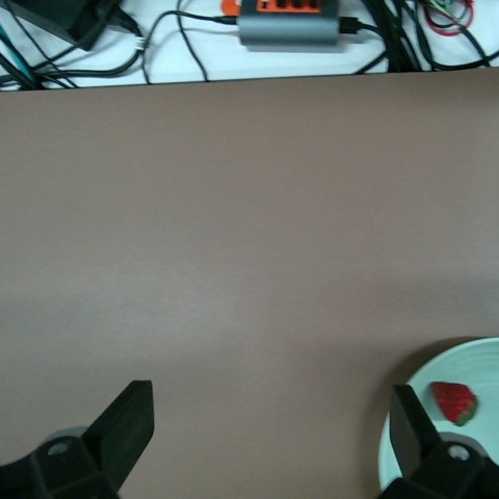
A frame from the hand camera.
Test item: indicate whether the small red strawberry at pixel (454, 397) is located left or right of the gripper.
Right.

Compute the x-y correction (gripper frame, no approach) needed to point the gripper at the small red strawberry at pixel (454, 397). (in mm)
Right: 133 mm and down: 63 mm.

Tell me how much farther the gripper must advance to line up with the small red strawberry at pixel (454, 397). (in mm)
Approx. 144 mm.

